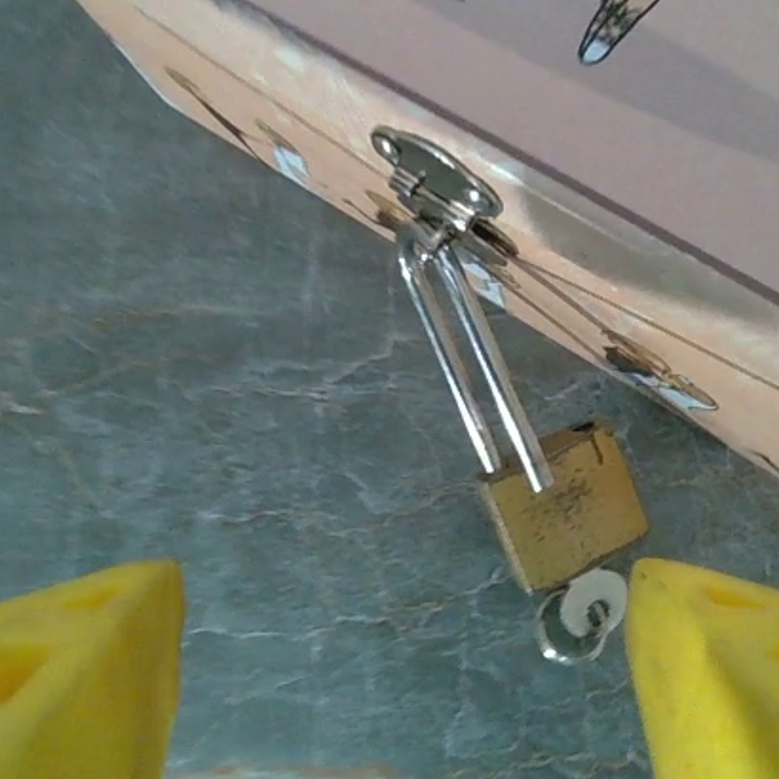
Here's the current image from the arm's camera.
**Would a person facing the camera see the metal hasp to the left of the padlock?**
no

**From the camera's view, does putting your hand on the right side of the padlock and pushing move the padlock toward the metal hasp?**
yes

**Would you be wrong to say the small silvery key @ [578, 605] is in neither the centre nor the left of the picture?**
no

